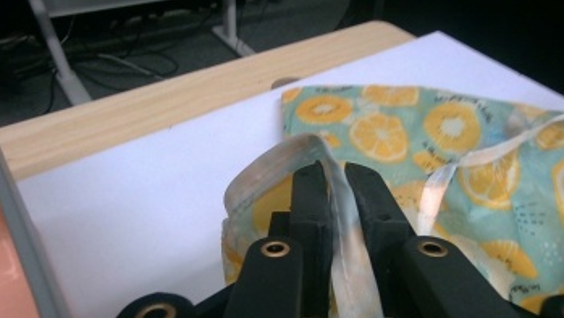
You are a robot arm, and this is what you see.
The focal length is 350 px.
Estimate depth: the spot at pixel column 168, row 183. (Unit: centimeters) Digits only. 25.9
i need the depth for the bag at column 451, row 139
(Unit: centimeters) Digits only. 26.8
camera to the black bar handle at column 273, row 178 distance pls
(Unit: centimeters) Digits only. no black bar handle in view
